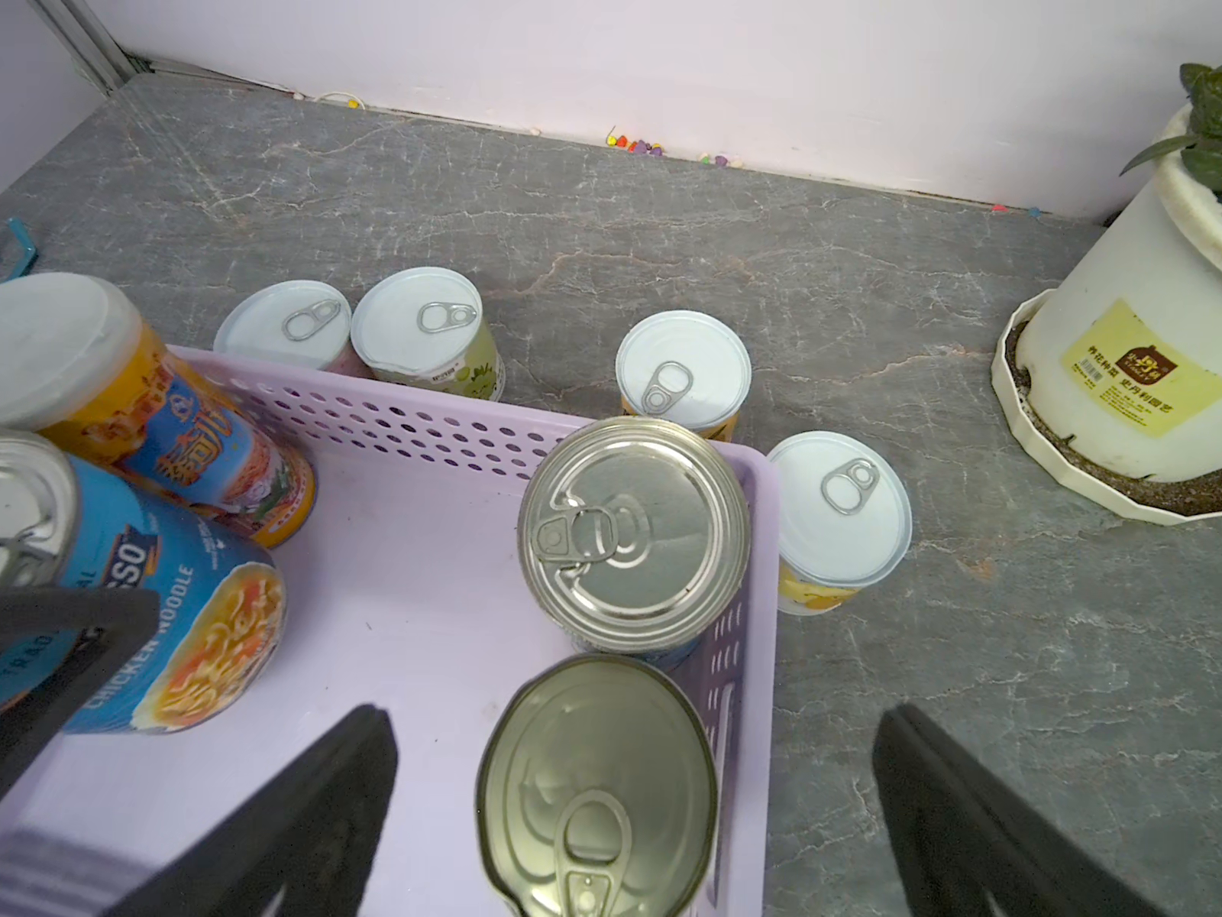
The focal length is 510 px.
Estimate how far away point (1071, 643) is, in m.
0.28
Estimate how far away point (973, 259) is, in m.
0.41
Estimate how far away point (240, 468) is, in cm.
24.7
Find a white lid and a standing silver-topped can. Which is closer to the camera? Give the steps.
White lid: at (30, 351), depth ≈ 18.2 cm
Standing silver-topped can: at (600, 785), depth ≈ 15.5 cm
Compare the depths: 15.5 < 18.2
Closer to the camera: standing silver-topped can
